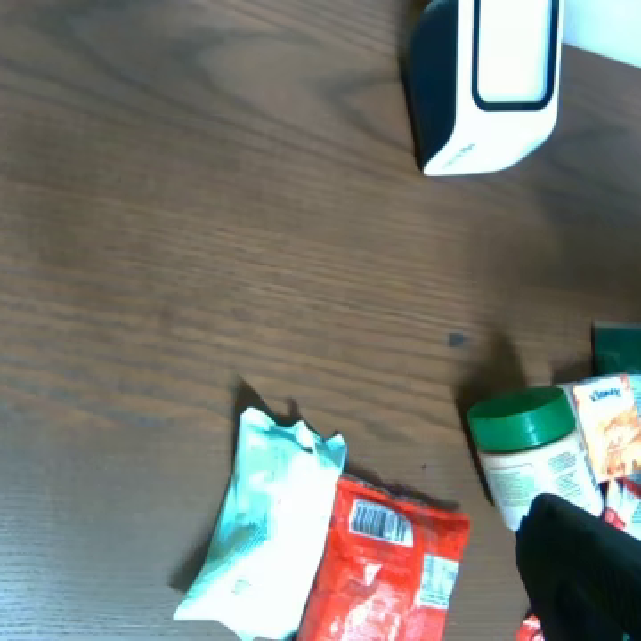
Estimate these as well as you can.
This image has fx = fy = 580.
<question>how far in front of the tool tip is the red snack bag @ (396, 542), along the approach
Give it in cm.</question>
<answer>19.4 centimetres along the approach axis.</answer>
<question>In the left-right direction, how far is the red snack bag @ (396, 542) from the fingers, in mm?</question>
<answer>About 99 millimetres right.</answer>
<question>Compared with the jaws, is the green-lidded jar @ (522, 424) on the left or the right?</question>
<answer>Right!</answer>
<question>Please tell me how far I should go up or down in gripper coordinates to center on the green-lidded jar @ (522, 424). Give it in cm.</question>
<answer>Move 15.1 centimetres down.</answer>
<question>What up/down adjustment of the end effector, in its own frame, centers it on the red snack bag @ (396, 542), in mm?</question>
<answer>The gripper should go 213 millimetres down.</answer>
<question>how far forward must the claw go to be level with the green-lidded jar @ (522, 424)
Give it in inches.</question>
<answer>9.2 inches in the pointing direction.</answer>
